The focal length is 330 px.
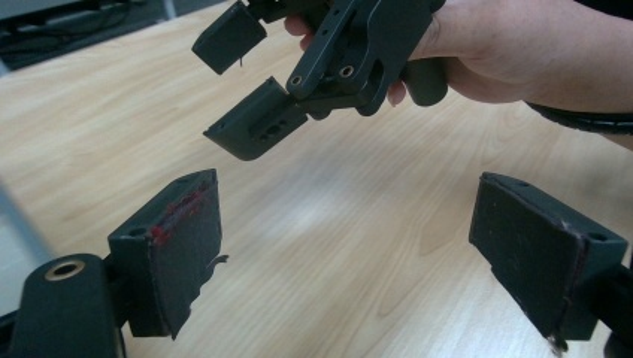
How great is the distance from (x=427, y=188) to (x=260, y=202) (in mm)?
146

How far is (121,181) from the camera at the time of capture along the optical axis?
0.900 feet

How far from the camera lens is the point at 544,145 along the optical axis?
0.335m

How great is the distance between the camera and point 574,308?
0.221 feet

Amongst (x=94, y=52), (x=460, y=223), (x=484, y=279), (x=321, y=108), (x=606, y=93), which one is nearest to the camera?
(x=321, y=108)

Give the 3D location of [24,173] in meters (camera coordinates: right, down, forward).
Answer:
(-0.249, -0.005, 0.275)

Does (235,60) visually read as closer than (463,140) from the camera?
Yes

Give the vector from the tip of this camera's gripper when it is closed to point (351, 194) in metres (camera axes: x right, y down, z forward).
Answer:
(0.020, 0.006, 0.164)

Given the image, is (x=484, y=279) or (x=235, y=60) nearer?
(x=235, y=60)

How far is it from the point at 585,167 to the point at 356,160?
0.227 metres

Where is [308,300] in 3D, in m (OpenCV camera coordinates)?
(-0.006, 0.081, 0.216)

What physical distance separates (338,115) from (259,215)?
0.493 ft

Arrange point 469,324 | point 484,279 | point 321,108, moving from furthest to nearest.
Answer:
point 484,279, point 469,324, point 321,108

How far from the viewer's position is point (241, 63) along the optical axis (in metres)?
0.410

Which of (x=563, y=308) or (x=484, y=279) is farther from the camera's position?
(x=484, y=279)

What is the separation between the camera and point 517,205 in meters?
0.081

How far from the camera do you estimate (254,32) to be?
19.3 centimetres

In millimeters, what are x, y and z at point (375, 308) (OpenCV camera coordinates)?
(39, 85, 215)

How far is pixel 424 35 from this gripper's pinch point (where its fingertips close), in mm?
84

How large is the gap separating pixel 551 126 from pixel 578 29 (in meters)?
0.239

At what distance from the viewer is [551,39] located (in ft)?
0.511

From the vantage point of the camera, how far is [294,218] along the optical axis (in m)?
0.259

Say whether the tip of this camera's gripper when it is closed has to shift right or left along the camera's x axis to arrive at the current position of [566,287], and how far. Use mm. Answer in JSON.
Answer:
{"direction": "right", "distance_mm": 43}

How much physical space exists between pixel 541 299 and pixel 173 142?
307 mm

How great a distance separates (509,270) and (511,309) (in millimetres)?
170

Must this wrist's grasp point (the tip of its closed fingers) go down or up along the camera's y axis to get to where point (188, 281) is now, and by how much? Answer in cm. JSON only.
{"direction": "down", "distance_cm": 1.7}

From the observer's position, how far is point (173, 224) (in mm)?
72
